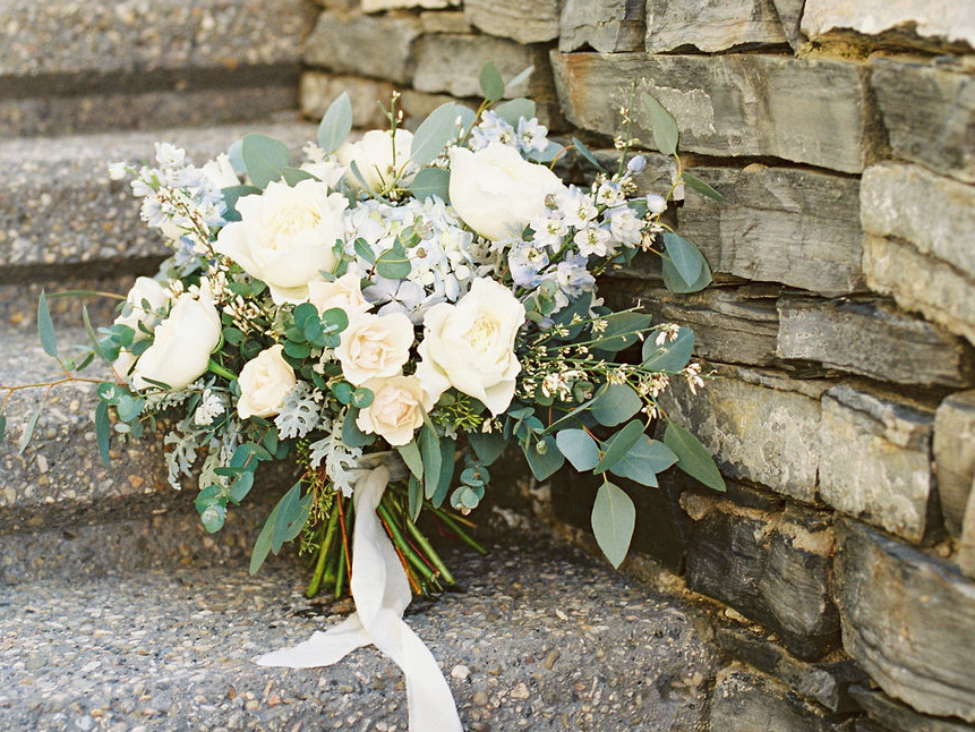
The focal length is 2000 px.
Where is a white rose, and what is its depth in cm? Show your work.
Location: (473, 346)
Endpoints: (462, 393), (490, 278)
Size in the image = sqrt((490 - 462)^2 + (393 - 278)^2) = 118 px
Real size ≈ 7.1 cm
Depth = focal length * real size / size in the image = 2000 * 7.1 / 118 = 120.3 cm
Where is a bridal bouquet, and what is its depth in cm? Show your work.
Location: (398, 359)
Endpoints: (289, 661), (494, 71)
Size in the image = sqrt((494 - 289)^2 + (661 - 71)^2) = 625 px
Real size ≈ 38.9 cm
Depth = focal length * real size / size in the image = 2000 * 38.9 / 625 = 124.5 cm
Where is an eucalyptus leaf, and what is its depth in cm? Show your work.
Location: (613, 521)
Endpoints: (607, 479), (615, 567)
Size in the image = sqrt((615 - 607)^2 + (567 - 479)^2) = 88 px
Real size ≈ 5.5 cm
Depth = focal length * real size / size in the image = 2000 * 5.5 / 88 = 125.0 cm
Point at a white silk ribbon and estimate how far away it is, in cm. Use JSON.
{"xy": [420, 687], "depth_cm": 122.9}
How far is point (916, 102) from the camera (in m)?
1.068
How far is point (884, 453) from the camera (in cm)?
112.4
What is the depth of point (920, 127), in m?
1.069
